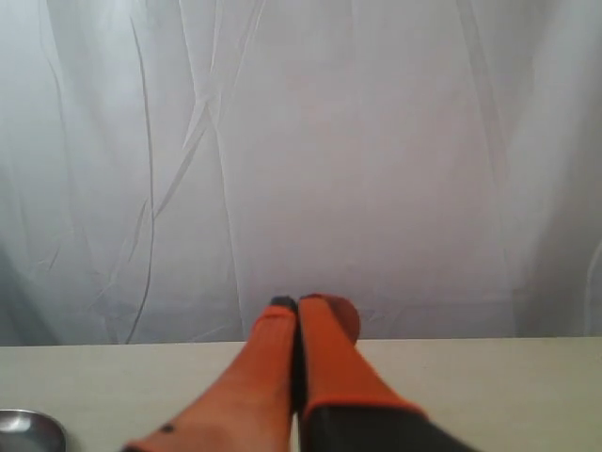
Query: Checking: how far is the spot at pixel 233,201 from my camera right now, in cm? Number only.
Result: 83.6
Query: Guess how far the spot at pixel 55,292 is from the lens. Measure in cm. Number only.
Result: 94.8
Query: Which one is farther, camera-wise: the spot at pixel 325,347 or the spot at pixel 405,373?
Result: spot at pixel 405,373
Query: What's the as-the-crow-flies distance from the spot at pixel 55,292 to the spot at pixel 405,373, in cm? Number only.
Result: 72.1
Query: Tell me which of the spot at pixel 530,218 and the spot at pixel 360,433 is more distant from the lens.
Result: spot at pixel 530,218
Query: What's the camera's distance to the spot at pixel 416,282, in cm? Number only.
Result: 80.8
